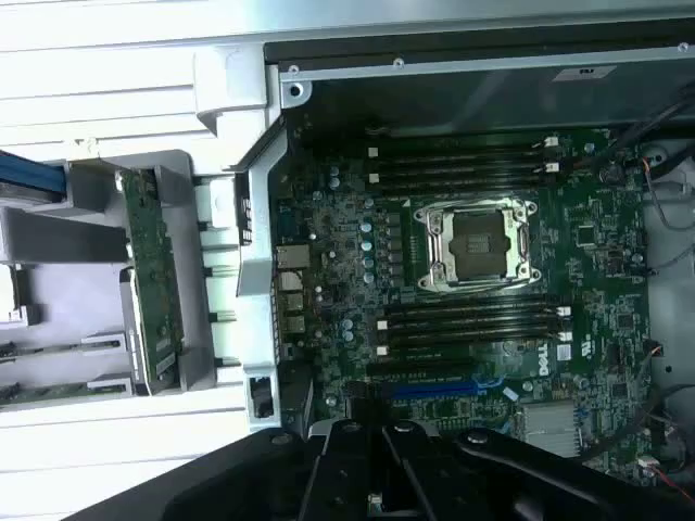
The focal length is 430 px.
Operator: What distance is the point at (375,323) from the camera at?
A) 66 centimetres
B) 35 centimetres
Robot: B
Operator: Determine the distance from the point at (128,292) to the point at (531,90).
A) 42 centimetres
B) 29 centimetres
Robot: B
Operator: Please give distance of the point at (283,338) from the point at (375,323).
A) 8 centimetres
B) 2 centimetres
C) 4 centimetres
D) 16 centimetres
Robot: A
